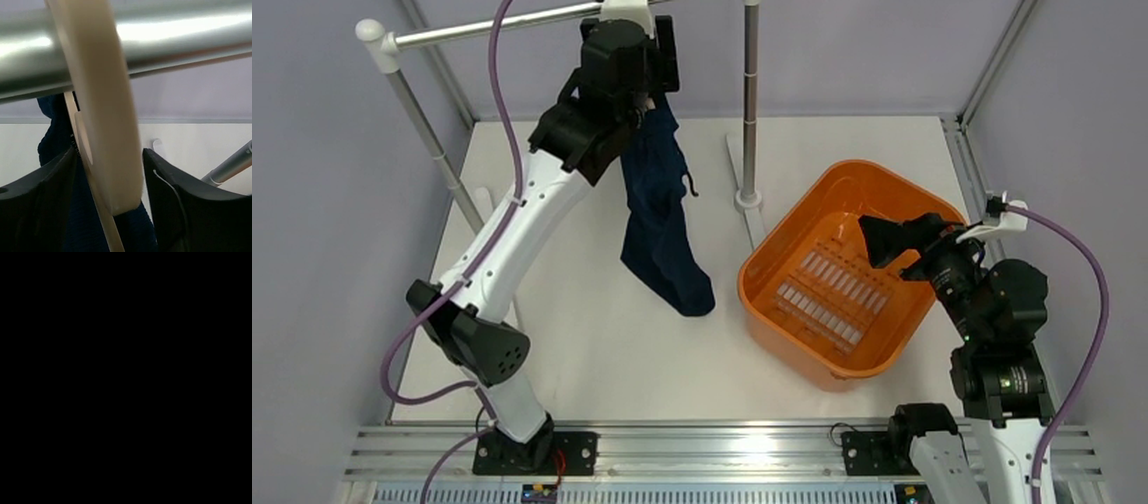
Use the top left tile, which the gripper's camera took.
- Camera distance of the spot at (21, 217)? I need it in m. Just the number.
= 0.059
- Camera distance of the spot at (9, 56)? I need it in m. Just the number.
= 0.079
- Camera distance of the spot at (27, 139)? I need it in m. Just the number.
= 0.592
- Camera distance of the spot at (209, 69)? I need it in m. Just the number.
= 0.511
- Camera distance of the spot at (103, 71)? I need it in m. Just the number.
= 0.070
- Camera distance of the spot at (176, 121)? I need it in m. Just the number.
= 0.675
